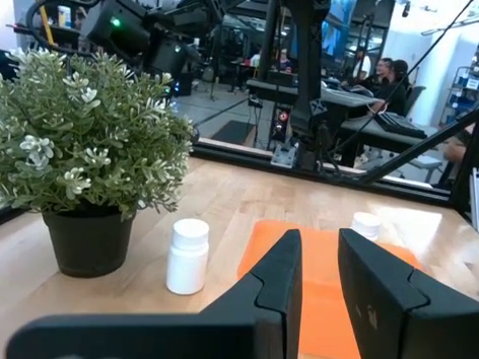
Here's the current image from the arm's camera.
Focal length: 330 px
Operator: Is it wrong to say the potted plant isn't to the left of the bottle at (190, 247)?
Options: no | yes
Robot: yes
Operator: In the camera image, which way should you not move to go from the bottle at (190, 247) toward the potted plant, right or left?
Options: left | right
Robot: right
